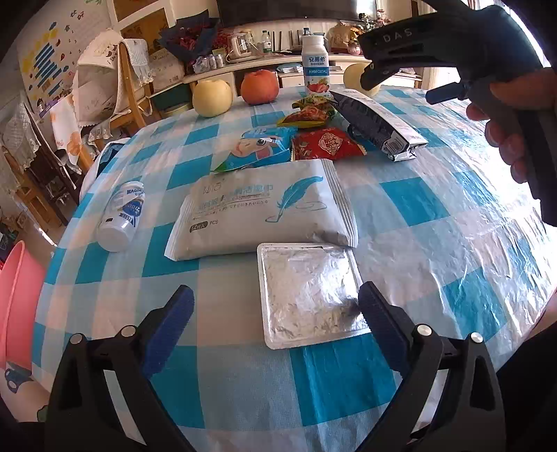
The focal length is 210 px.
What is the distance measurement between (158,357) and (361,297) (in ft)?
0.34

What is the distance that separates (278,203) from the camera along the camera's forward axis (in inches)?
5.97

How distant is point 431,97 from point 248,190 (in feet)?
0.79

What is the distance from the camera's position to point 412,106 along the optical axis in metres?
0.32

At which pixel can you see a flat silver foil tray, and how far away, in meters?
[308,294], 0.121 meters

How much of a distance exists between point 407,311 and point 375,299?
0.04 m

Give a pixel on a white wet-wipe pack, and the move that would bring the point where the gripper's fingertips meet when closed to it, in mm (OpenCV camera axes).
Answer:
[261,209], offset (-9, -48, 21)

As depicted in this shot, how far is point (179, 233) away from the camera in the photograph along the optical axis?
0.16 meters

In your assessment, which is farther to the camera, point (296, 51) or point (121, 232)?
point (296, 51)

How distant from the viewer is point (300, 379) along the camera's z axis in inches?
3.79

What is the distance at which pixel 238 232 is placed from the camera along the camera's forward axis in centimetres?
14.6

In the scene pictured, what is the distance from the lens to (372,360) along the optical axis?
96 mm

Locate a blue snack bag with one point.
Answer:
(256, 148)

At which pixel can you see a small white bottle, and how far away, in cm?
(120,216), 16.1 cm

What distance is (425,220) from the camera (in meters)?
0.15

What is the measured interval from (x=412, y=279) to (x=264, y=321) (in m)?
0.10

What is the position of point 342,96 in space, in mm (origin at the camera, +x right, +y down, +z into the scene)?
(81, -157, 214)

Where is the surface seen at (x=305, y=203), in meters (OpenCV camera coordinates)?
(0.021, -0.016, 0.148)

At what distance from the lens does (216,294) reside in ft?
0.45

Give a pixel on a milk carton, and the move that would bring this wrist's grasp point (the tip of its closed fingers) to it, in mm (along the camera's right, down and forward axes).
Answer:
(378, 123), offset (111, -146, 61)

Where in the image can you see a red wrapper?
(327,143)

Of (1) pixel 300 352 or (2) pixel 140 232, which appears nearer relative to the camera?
(1) pixel 300 352

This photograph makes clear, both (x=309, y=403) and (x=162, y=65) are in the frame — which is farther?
(x=162, y=65)
